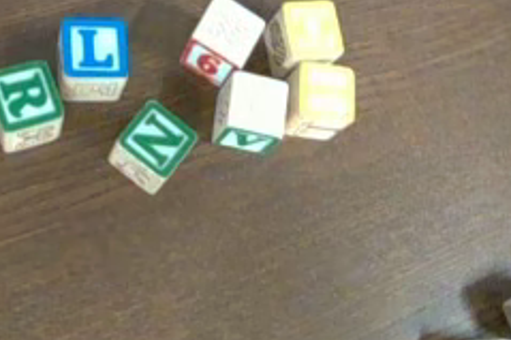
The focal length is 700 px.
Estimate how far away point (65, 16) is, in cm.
36.5
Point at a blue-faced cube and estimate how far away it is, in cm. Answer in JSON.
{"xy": [95, 45], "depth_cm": 33.3}
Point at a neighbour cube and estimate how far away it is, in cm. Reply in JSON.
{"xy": [157, 140], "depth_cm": 33.4}
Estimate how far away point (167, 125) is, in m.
0.336
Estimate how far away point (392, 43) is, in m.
0.415
